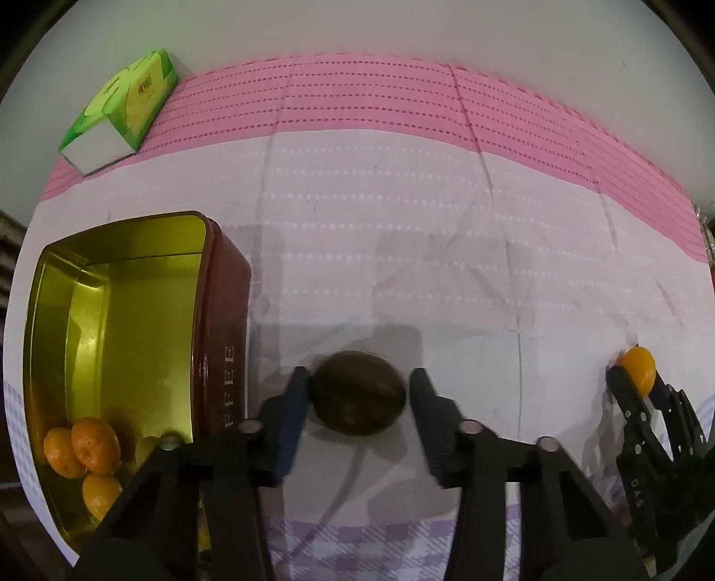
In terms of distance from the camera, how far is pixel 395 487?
0.383 feet

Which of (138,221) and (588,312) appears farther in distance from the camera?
(588,312)

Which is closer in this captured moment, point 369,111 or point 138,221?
point 138,221

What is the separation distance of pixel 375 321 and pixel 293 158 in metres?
0.119

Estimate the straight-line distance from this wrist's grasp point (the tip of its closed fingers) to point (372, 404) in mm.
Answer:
30

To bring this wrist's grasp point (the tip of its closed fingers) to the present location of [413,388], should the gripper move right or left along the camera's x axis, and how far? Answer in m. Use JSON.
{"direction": "right", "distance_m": 0.022}

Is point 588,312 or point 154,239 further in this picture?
point 588,312

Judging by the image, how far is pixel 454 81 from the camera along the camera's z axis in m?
0.190

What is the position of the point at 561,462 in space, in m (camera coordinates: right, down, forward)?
(0.059, 0.047, 0.053)

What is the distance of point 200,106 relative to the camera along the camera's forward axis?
0.180 metres

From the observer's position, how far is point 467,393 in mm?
130

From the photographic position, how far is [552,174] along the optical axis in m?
0.172

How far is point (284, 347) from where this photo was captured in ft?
0.436

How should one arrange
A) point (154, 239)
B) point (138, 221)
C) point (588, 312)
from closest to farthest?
point (138, 221) < point (154, 239) < point (588, 312)

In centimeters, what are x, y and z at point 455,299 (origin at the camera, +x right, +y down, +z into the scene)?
(5.3, -0.2, 14.2)

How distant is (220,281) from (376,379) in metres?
0.075

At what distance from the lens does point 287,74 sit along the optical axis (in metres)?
0.187

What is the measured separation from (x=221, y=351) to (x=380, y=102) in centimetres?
21.0

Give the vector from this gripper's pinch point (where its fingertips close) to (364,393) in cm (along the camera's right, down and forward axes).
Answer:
(0.3, 0.0, -2.9)

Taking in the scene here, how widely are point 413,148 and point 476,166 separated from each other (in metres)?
0.047

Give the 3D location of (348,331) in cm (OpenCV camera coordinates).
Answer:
(-0.5, 1.5, 13.6)

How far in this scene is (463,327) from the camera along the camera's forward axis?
139mm

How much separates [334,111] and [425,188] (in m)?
0.098

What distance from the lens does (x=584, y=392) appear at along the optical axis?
13.1 centimetres

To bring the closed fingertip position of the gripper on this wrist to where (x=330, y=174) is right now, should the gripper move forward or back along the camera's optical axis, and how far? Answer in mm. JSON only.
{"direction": "forward", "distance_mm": 28}

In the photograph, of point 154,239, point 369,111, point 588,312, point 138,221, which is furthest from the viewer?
point 369,111

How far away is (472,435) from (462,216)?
12.9cm
